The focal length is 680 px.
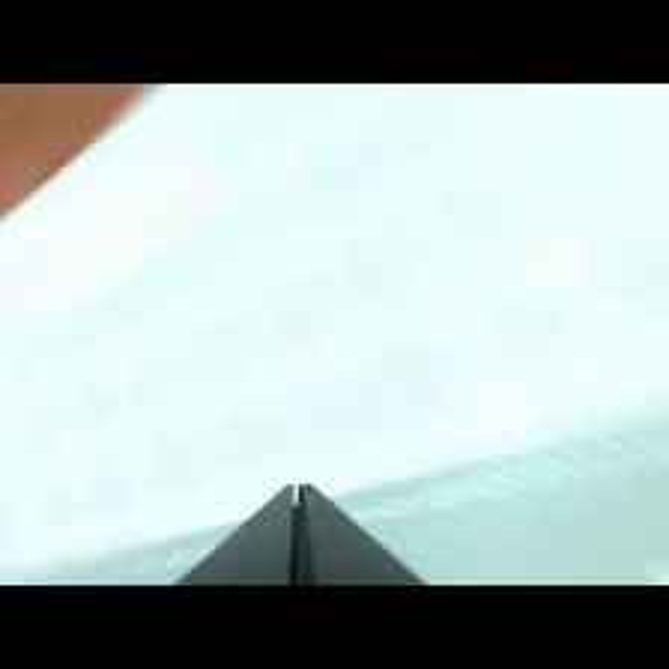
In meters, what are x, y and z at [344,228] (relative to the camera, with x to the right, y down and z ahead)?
(0.040, -0.105, 0.500)

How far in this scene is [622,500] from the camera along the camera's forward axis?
1.307ft

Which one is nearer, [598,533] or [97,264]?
[598,533]

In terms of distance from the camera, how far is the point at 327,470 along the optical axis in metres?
0.50

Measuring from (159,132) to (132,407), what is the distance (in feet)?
0.79

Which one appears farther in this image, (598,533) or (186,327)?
(186,327)

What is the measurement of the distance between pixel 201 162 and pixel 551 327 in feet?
1.03

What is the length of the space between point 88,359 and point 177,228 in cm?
15.6

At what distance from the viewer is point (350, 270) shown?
0.50 metres

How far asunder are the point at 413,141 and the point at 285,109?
0.11 metres

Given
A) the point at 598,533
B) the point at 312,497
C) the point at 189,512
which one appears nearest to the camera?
the point at 312,497

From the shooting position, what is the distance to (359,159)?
0.49 metres

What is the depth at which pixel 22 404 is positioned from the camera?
0.69 m

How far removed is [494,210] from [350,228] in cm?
10.3

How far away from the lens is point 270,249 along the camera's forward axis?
535 millimetres

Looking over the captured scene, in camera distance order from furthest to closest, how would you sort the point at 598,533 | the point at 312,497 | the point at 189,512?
the point at 189,512 > the point at 598,533 > the point at 312,497

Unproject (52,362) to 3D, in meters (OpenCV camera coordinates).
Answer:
(-0.233, -0.009, 0.670)

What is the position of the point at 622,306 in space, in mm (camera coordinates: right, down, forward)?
(194, -38, 401)

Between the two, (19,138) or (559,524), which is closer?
(559,524)

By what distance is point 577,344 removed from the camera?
1.358 feet

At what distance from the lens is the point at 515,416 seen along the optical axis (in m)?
0.43

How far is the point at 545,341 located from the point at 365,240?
0.14 metres

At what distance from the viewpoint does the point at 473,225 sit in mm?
449
